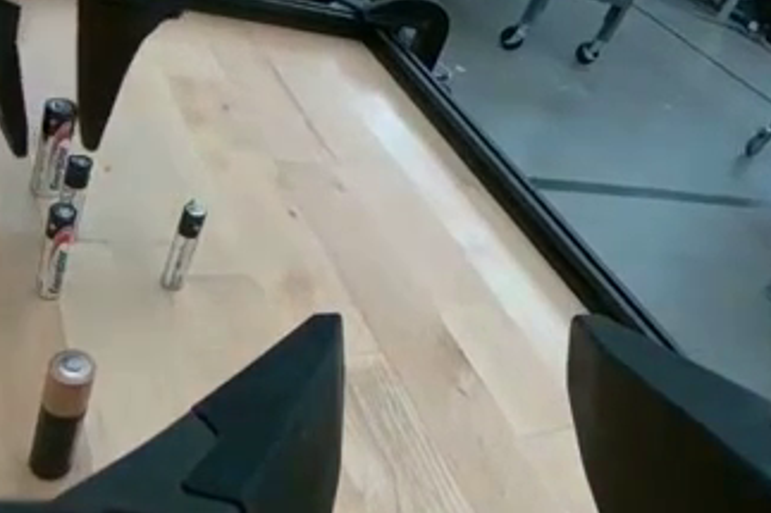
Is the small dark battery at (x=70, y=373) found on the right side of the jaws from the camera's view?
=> Nope.
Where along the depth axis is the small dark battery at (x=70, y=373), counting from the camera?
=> 22 centimetres.
